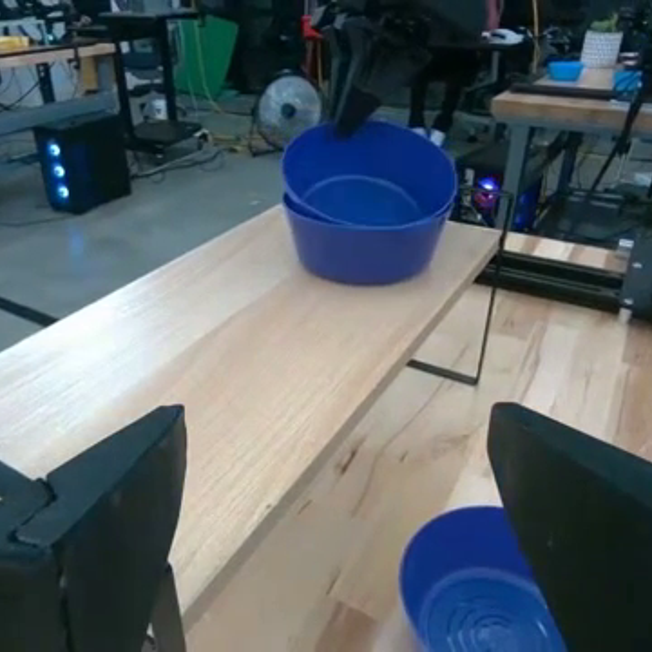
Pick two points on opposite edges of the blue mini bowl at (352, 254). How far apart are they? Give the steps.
Physical span: about 9.4 cm
Edge pixels: (295, 236), (431, 253)
Span in the image = sqrt((431 - 295)^2 + (253 - 236)^2) = 137 px
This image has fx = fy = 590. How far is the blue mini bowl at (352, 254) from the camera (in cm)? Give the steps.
Depth = focal length * physical span / span in the image = 590 * 9.4 / 137 = 40.5 cm
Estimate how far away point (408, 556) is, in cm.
34.3
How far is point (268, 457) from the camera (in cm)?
25.7
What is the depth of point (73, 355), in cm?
33.1
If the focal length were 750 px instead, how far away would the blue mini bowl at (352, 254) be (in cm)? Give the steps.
Depth = focal length * physical span / span in the image = 750 * 9.4 / 137 = 51.5 cm
